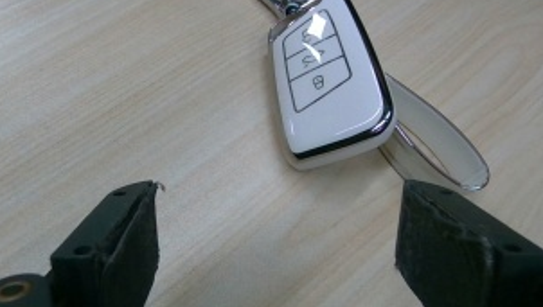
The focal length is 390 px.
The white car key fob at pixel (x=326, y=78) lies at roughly 14 centimeters from the camera.
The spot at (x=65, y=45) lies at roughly 16 centimeters from the camera.
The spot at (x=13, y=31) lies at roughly 16 centimeters from the camera.
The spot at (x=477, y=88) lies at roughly 18 centimeters from the camera.
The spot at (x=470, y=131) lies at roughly 17 centimeters from the camera.
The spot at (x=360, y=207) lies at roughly 14 centimeters from the camera.
